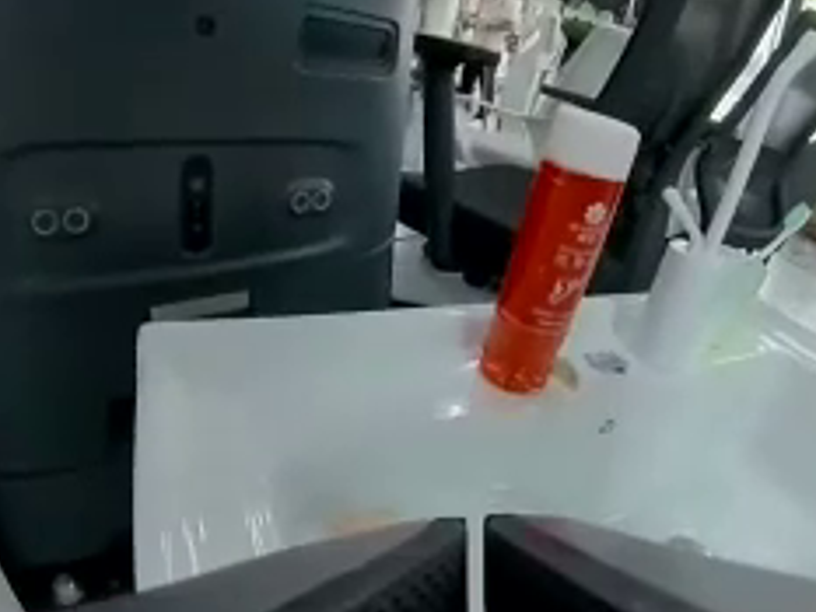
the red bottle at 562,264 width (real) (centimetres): 5.7
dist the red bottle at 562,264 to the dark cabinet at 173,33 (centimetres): 34.8
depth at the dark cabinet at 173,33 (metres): 0.368
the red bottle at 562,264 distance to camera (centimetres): 35.0
